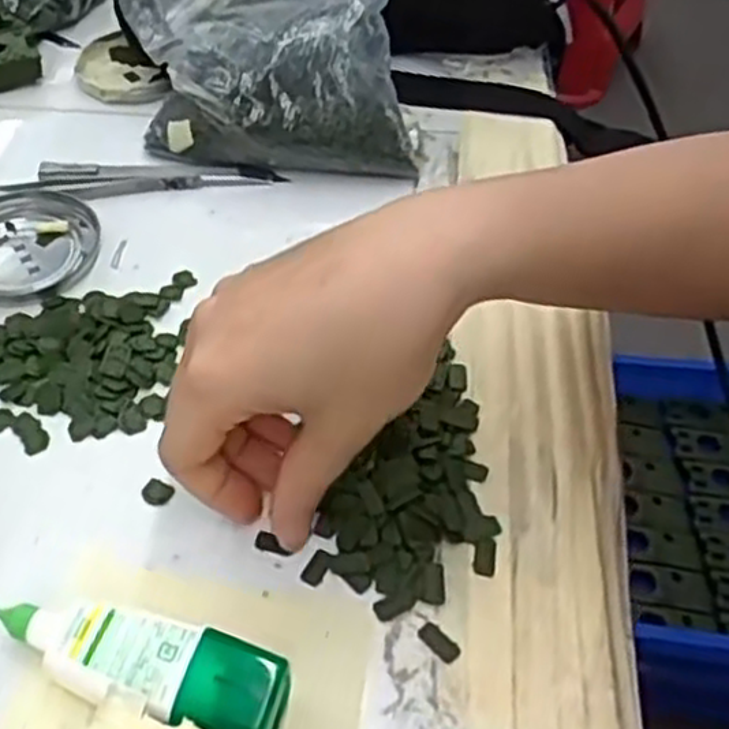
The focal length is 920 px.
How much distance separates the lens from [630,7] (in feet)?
6.612

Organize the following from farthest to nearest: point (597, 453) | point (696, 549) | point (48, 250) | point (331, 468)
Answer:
point (696, 549), point (48, 250), point (597, 453), point (331, 468)

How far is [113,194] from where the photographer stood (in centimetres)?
47.3

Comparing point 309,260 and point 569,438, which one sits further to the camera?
point 569,438

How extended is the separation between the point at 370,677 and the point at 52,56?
45.8 cm

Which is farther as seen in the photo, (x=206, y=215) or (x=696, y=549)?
(x=696, y=549)

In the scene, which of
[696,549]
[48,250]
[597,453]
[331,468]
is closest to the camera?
[331,468]

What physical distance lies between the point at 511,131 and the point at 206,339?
0.298 m

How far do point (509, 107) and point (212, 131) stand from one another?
18.3 cm

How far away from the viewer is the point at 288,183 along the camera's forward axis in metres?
0.490

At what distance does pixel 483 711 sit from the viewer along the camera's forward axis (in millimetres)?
315

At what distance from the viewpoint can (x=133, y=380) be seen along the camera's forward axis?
389 mm

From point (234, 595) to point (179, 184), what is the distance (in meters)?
0.237

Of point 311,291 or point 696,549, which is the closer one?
point 311,291

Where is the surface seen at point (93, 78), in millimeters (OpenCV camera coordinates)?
(-173, -184, 555)

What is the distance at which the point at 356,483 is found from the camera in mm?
358

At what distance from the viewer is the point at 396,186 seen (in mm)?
496

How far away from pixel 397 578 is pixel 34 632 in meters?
0.126

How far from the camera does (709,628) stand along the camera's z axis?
3.413 ft

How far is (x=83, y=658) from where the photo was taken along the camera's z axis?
11.43 inches

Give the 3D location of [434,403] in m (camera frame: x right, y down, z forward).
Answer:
(0.027, 0.014, 0.384)

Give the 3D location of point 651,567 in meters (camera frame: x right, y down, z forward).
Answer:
(0.299, 0.211, 1.079)

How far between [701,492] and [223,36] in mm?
871
